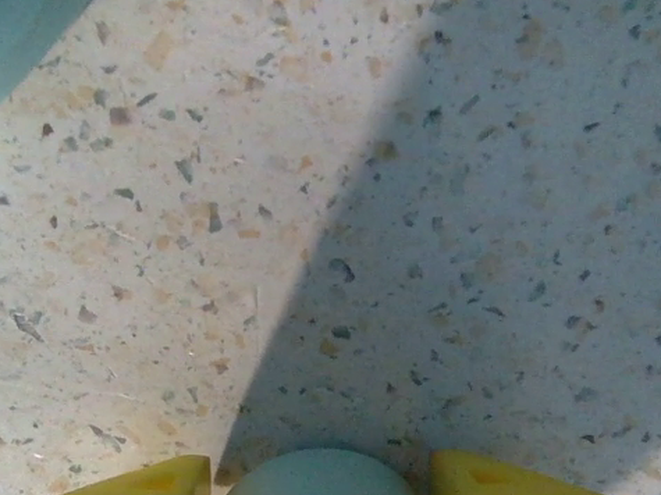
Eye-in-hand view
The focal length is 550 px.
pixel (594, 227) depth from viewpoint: 8.6 cm
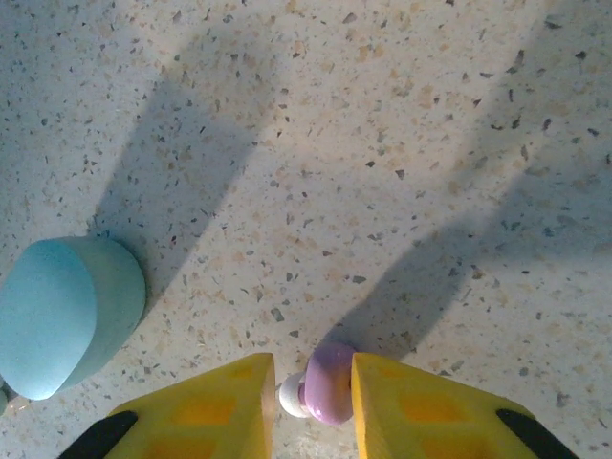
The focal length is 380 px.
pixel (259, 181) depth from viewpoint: 11.5 cm
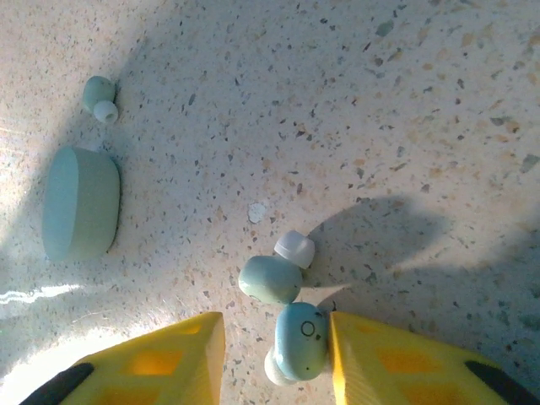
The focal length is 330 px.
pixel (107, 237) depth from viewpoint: 17.0 cm
